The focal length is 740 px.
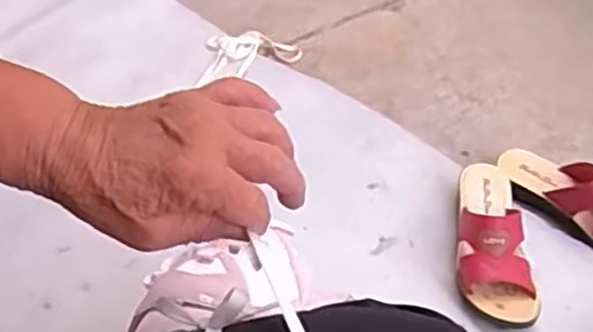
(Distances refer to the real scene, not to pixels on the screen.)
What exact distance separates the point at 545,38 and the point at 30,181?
3.483 ft

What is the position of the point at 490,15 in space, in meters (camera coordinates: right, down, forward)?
(0.335, -0.260, 1.270)

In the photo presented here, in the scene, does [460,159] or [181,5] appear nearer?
[460,159]

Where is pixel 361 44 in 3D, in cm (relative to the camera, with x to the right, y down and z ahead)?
(10.9, -20.3, 123.1)

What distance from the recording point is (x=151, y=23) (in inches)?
52.58

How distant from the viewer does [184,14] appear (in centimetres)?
130.5

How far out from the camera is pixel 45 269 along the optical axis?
926mm

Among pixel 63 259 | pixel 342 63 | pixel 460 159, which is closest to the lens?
pixel 63 259

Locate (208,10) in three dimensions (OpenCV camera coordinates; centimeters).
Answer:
(-15.3, -27.0, 129.9)

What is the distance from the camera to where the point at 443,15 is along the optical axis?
1273 millimetres

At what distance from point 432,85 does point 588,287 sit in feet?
1.348

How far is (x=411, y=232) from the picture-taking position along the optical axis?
948 mm

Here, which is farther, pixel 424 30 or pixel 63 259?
pixel 424 30

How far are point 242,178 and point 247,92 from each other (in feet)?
0.171

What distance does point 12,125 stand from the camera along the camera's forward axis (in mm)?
342

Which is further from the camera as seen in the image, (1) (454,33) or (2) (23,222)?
(1) (454,33)

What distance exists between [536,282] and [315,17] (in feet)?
2.106

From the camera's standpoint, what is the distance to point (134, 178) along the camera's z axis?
348mm

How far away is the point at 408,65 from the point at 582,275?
0.448 meters

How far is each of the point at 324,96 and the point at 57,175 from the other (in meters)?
0.799

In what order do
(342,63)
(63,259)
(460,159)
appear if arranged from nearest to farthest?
(63,259)
(460,159)
(342,63)

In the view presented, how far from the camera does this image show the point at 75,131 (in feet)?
1.159

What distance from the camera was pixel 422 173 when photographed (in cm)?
101.2
